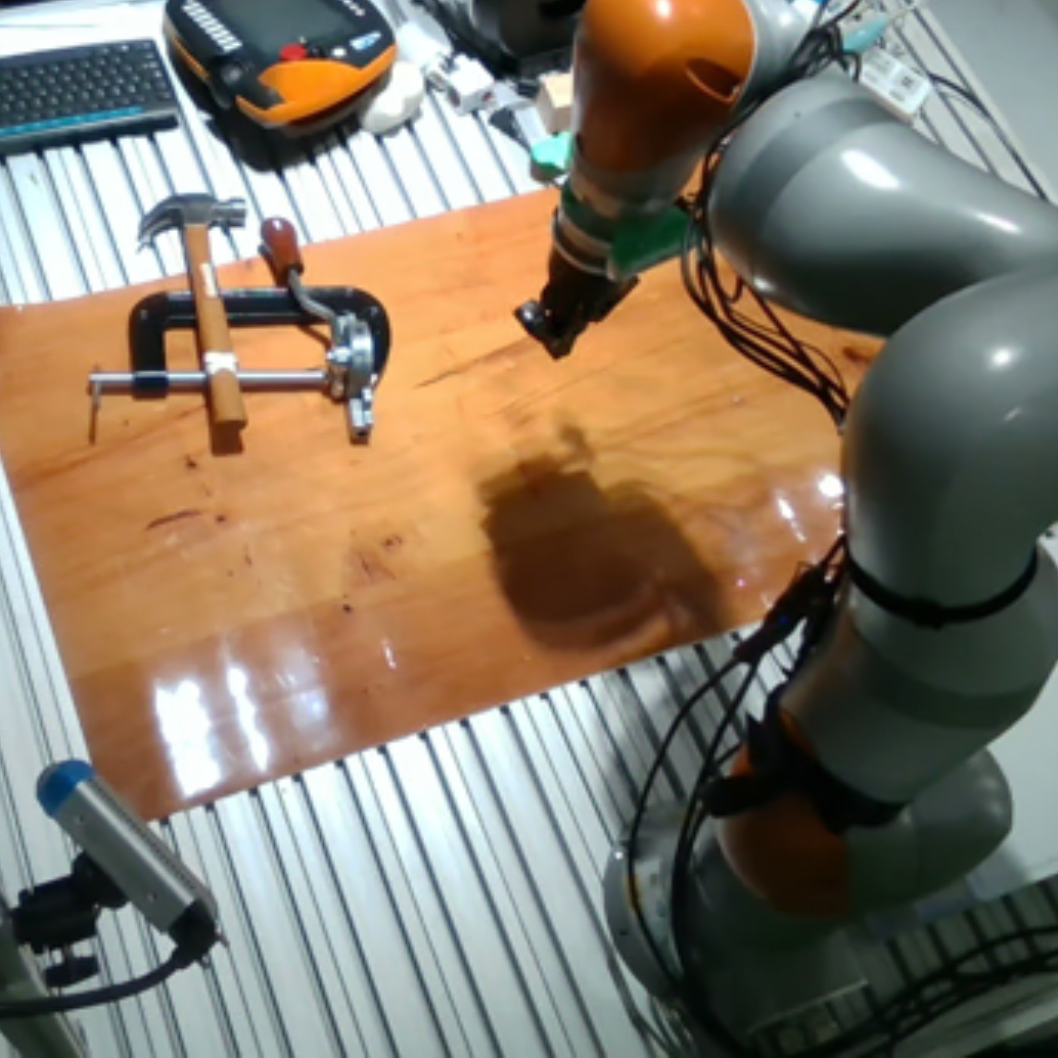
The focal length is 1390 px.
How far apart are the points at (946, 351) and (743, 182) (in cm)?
20.7
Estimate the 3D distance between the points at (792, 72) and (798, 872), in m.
0.563
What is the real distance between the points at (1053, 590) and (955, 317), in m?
0.191
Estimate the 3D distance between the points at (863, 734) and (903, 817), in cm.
6.9
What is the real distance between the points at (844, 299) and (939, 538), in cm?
18.0
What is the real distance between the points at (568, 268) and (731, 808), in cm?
48.1
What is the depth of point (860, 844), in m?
0.924
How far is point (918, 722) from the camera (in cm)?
86.7
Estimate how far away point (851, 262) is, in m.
0.834
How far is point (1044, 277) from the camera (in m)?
0.754
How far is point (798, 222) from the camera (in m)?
0.843
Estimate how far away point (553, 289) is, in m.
1.238
